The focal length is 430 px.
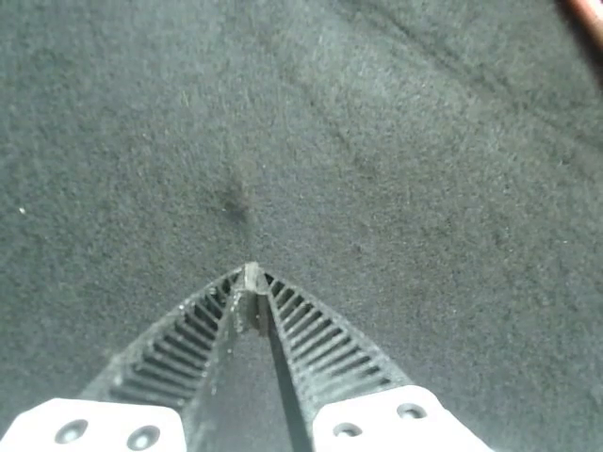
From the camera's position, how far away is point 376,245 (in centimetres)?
15.5

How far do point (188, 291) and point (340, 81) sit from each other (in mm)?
94

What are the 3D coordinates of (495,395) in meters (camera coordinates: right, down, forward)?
(0.073, 0.063, 0.155)

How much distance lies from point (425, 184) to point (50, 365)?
141 millimetres

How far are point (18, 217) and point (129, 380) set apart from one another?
0.08 meters

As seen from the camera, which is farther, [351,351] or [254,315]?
[254,315]

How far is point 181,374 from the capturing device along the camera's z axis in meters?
0.09

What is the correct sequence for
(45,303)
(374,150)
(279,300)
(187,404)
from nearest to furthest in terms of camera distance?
(187,404) < (279,300) < (45,303) < (374,150)

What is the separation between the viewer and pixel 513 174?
0.551 feet

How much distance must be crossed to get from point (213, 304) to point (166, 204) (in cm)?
5.0

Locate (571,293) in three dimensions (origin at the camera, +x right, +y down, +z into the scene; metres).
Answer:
(0.107, 0.028, 0.166)

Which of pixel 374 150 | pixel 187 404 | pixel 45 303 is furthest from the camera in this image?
pixel 374 150

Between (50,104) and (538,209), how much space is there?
18.1cm

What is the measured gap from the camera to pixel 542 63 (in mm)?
177

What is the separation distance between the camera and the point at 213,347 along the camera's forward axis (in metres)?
0.10

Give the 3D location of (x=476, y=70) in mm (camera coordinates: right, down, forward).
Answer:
(73, -60, 171)

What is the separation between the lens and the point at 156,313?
0.14m

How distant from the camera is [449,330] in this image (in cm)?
15.6

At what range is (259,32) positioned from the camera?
158 millimetres

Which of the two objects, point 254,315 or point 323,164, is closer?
point 254,315

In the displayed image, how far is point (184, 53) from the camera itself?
0.15 meters

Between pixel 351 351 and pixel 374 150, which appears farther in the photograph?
pixel 374 150

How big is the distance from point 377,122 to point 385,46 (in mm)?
31
